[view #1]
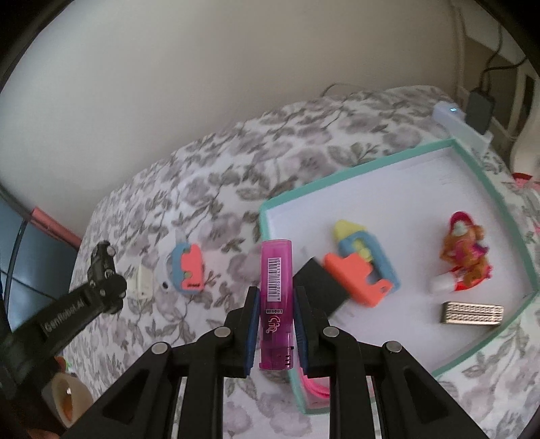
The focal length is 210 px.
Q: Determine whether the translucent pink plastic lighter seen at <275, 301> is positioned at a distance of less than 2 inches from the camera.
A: No
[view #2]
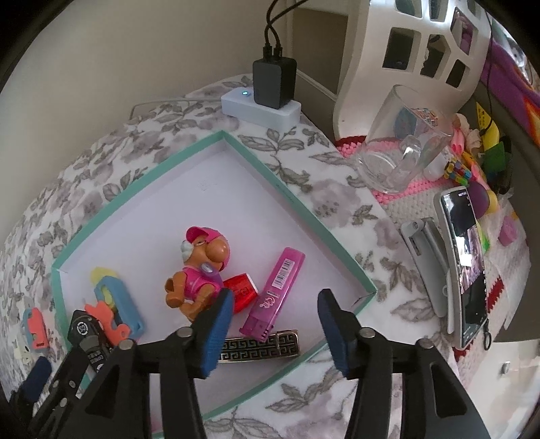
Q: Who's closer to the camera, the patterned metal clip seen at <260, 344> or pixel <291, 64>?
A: The patterned metal clip seen at <260, 344>
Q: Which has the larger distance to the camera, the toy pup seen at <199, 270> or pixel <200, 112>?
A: Pixel <200, 112>
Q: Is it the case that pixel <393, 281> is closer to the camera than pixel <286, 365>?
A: No
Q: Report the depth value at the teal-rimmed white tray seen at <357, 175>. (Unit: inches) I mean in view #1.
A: 8.9 inches
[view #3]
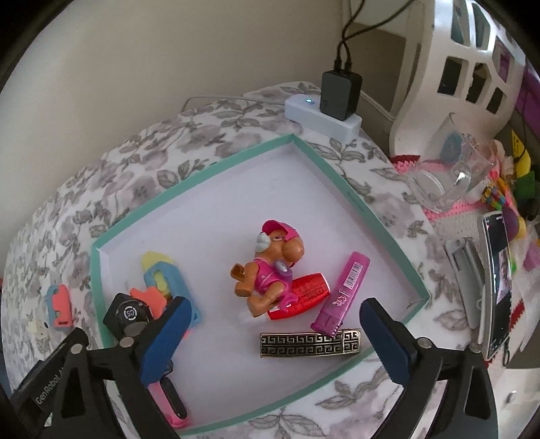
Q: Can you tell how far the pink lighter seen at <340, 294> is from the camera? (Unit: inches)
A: 6.0 inches
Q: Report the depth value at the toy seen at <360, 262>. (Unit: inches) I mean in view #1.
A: 7.1 inches
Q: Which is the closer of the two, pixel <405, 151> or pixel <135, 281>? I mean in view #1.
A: Pixel <405, 151>
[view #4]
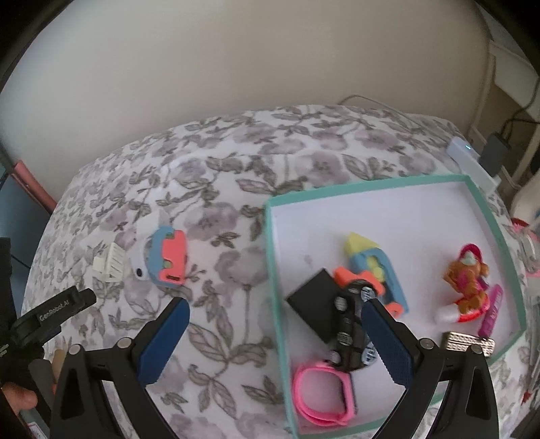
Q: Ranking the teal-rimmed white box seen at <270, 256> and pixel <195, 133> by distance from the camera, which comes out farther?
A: Pixel <195, 133>
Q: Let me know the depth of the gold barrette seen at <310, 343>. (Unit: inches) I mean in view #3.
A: 5.6 inches
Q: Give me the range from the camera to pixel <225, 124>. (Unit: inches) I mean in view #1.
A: 17.5 inches
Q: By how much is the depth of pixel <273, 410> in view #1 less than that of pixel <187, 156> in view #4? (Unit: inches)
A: 6.5 inches
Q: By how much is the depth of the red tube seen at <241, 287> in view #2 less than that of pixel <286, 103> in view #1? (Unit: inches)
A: 10.1 inches
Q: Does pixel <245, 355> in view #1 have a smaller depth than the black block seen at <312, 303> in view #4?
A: Yes
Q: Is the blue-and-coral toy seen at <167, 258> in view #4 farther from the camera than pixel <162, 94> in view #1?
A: No
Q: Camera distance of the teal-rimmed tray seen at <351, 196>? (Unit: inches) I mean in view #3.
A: 7.5 inches
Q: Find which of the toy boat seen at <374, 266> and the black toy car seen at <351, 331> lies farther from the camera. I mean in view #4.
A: The toy boat
